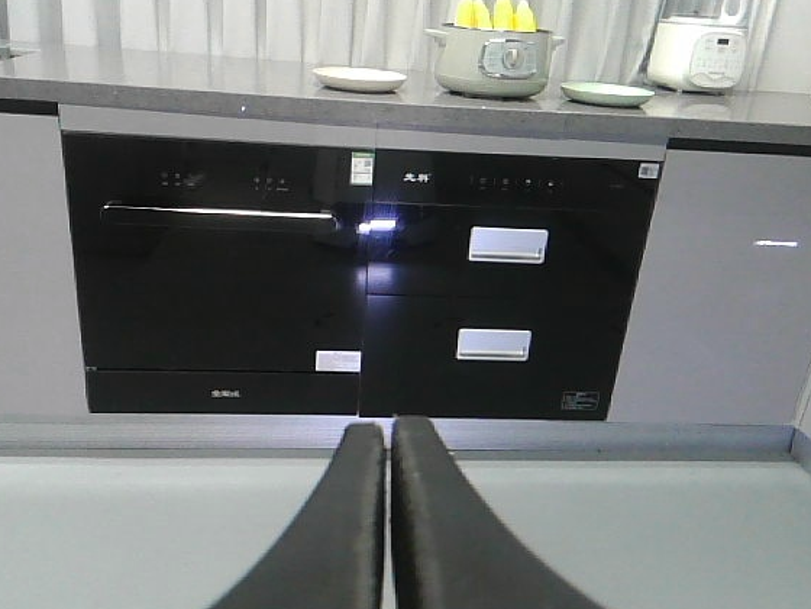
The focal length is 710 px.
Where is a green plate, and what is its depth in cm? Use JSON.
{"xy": [607, 94], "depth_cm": 146.9}
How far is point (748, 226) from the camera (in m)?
1.524
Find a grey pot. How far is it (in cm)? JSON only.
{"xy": [494, 60], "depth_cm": 142.6}
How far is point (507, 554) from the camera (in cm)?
7.7
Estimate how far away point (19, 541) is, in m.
1.355
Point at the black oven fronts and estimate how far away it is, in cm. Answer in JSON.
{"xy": [212, 276], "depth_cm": 146.8}
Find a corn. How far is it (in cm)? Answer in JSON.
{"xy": [503, 15], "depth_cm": 158.0}
